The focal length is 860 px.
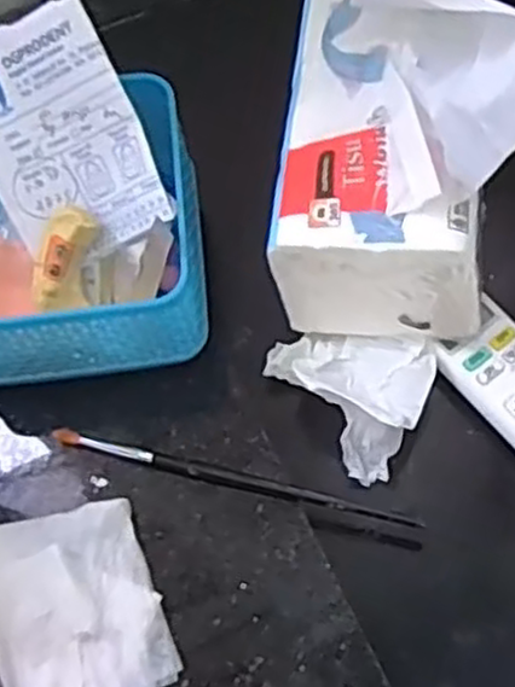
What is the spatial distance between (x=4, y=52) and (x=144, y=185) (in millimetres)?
85

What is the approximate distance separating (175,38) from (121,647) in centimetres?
40.9

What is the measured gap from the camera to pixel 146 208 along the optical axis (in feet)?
1.392

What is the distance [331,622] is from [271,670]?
0.034 m

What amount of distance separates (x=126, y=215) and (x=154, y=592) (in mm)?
179

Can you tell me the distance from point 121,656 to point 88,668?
0.015 m

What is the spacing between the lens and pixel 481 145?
0.348 metres

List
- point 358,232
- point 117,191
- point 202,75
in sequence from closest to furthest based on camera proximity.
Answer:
point 358,232 < point 117,191 < point 202,75

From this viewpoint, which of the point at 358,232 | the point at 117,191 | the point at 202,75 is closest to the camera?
the point at 358,232

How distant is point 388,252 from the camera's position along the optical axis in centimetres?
38.9

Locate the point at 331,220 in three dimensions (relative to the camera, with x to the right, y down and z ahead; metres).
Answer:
(0.035, -0.055, 0.397)

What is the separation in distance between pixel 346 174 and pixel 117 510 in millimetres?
189

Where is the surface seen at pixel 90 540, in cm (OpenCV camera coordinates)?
(-7.7, 9.3, 40.6)

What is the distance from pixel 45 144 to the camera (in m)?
0.439

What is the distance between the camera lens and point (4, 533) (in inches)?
16.31

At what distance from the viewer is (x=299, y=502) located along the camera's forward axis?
0.407 metres

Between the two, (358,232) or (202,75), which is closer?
(358,232)

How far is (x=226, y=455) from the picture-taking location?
1.391 ft

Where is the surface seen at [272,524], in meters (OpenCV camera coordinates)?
(0.007, 0.087, 0.406)

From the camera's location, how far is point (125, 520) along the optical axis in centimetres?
40.9

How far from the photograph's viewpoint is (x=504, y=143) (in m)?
0.335

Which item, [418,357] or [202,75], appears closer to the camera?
[418,357]
